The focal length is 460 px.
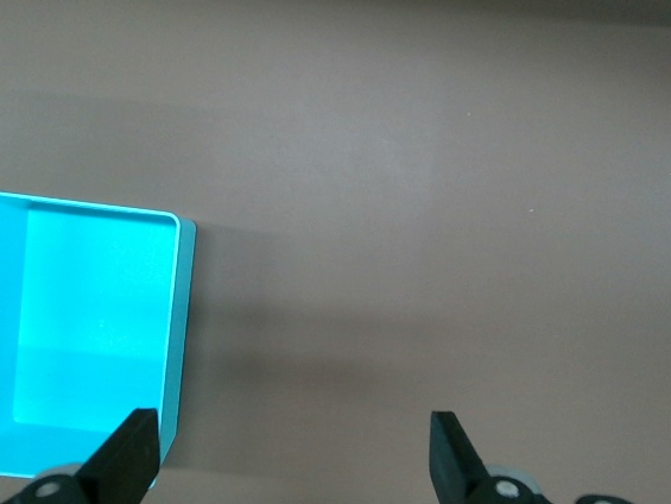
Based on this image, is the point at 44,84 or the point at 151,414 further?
the point at 44,84

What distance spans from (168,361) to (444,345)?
354 millimetres

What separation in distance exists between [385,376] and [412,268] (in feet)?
0.494

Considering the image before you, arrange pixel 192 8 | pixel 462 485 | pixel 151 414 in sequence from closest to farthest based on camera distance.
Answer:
pixel 462 485 → pixel 151 414 → pixel 192 8

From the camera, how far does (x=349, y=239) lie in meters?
0.611

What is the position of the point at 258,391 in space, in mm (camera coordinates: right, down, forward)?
(-104, 188, 621)

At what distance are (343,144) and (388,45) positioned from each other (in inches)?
5.52

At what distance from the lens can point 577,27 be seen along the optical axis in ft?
1.968

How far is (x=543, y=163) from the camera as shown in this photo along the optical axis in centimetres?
61.1

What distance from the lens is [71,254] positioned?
23.64 inches

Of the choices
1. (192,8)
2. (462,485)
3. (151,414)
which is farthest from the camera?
(192,8)

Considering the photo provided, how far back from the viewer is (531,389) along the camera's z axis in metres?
0.631

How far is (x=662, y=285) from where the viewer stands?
2.056 ft

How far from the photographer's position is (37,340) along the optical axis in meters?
0.605

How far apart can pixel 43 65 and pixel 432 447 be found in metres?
0.674

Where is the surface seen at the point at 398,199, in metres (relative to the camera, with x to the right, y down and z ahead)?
(0.083, -0.070, 0.609)

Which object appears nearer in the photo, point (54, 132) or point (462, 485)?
point (462, 485)

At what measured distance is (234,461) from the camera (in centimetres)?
62.7

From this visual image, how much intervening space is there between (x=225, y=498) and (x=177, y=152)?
1.554ft

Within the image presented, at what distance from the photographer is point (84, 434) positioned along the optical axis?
1.984 ft

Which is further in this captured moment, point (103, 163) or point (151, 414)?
point (103, 163)

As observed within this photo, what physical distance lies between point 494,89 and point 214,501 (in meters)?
0.671

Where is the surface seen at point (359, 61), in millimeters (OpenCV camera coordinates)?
(31, -248, 595)
